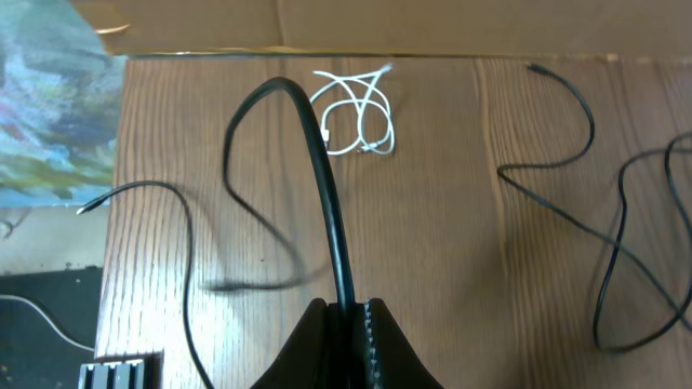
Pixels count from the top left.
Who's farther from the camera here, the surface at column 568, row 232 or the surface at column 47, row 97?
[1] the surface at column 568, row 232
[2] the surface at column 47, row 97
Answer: [2] the surface at column 47, row 97
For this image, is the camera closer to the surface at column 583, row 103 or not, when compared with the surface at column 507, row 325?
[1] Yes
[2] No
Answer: [2] No
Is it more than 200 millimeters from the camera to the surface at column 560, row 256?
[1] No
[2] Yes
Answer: [2] Yes
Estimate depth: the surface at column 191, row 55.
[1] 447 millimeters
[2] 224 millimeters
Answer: [1] 447 millimeters
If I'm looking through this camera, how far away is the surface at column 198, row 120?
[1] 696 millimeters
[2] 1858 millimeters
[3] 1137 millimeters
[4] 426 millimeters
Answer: [4] 426 millimeters
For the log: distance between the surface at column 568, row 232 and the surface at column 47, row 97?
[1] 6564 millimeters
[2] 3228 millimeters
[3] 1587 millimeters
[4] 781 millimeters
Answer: [4] 781 millimeters
